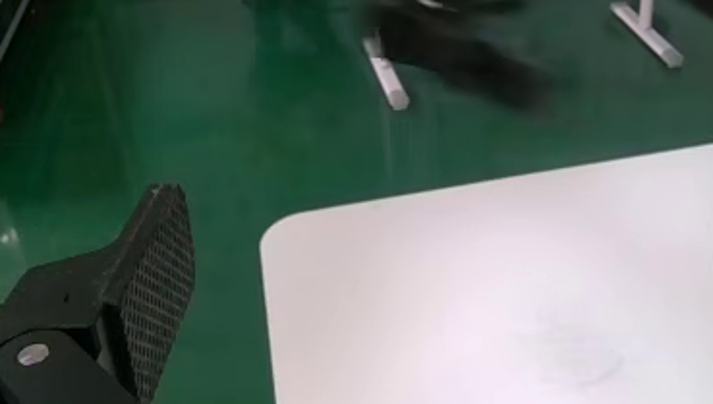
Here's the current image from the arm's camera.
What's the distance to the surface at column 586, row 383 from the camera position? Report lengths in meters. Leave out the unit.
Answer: 0.629
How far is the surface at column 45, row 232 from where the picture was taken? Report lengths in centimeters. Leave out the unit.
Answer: 199.0
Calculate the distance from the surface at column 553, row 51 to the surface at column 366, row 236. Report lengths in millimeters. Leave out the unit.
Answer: 1910
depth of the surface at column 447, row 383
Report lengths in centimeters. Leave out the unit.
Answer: 63.9
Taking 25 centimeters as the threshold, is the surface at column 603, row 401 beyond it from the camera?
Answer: Yep
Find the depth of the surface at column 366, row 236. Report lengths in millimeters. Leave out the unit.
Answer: 789
